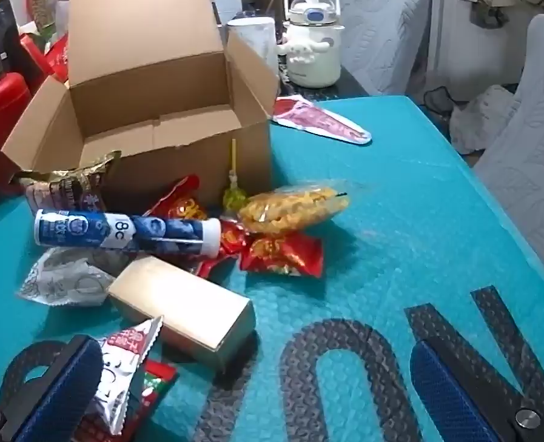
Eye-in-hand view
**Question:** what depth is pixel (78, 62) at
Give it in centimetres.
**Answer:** 45.8

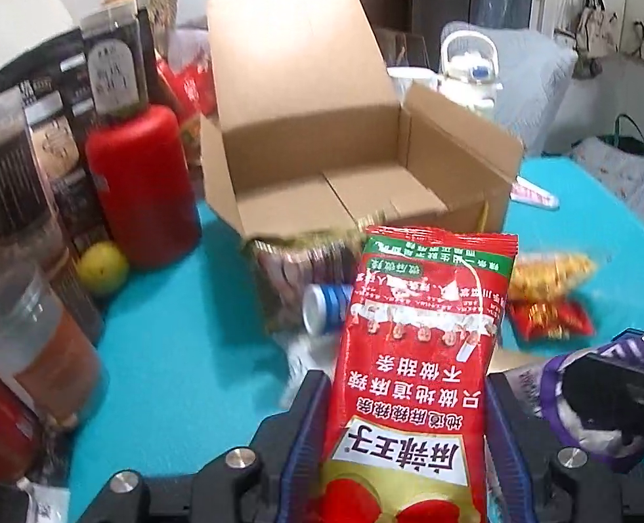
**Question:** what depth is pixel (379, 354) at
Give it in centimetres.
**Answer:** 12.0

